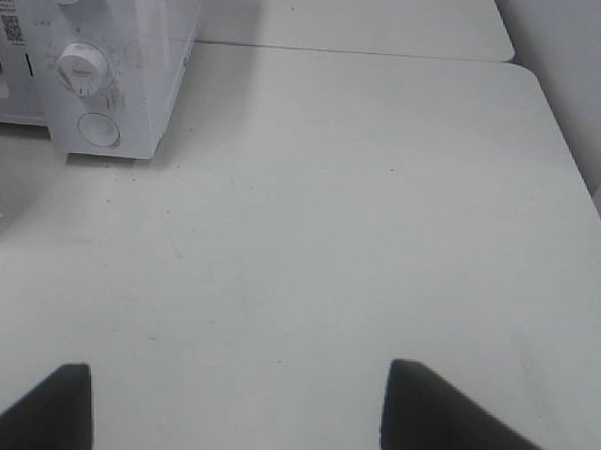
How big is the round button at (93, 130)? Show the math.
True size: about 3.6 cm
Edge pixels: (78, 130), (118, 130)
Apparent size = 118 - 78 = 40 px
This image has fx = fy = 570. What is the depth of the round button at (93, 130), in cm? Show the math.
Distance = focal length * true size / apparent size = 570 * 3.6 / 40 = 51.3 cm
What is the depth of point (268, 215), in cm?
50.6
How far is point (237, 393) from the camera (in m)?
0.391
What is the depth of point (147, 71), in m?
0.472
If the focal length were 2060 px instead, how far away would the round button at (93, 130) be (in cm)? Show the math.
Distance = focal length * true size / apparent size = 2060 * 3.6 / 40 = 185.4 cm
